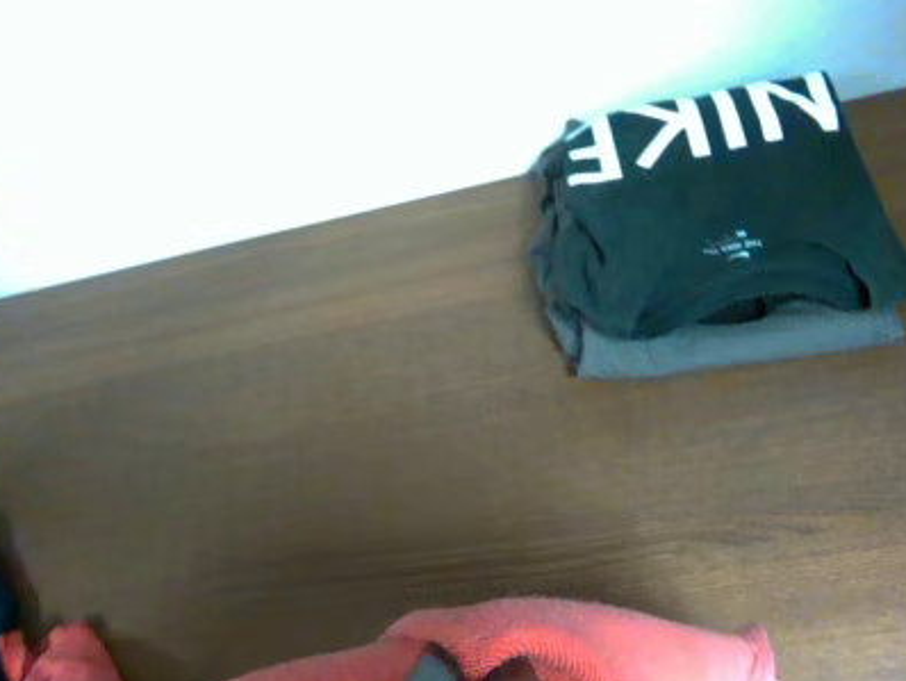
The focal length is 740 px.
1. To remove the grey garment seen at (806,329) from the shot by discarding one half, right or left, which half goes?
right
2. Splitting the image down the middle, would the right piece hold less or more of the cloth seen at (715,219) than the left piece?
more
